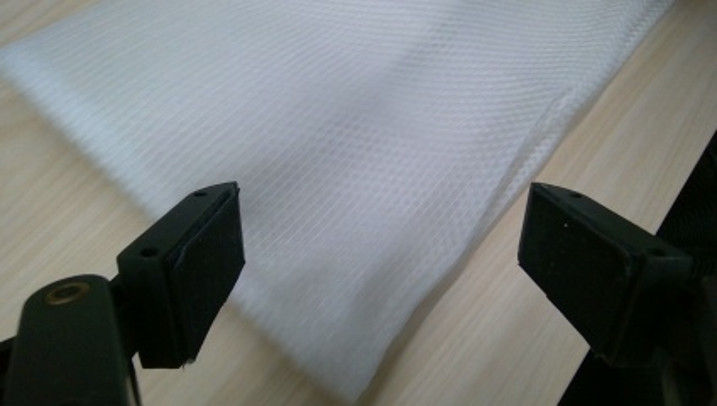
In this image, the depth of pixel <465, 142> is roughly 17.5 centimeters.
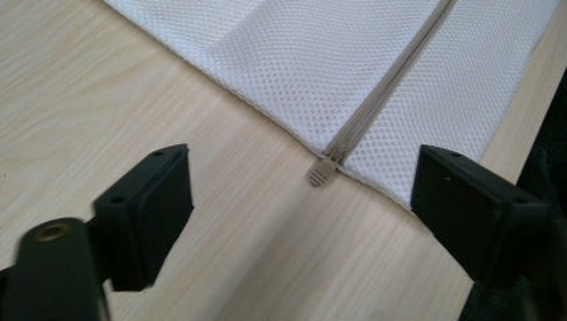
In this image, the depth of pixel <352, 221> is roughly 17.5 centimeters.
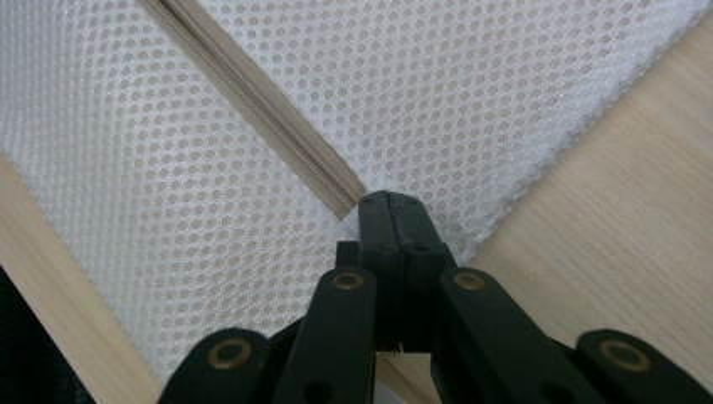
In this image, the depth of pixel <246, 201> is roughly 11.7 centimeters.
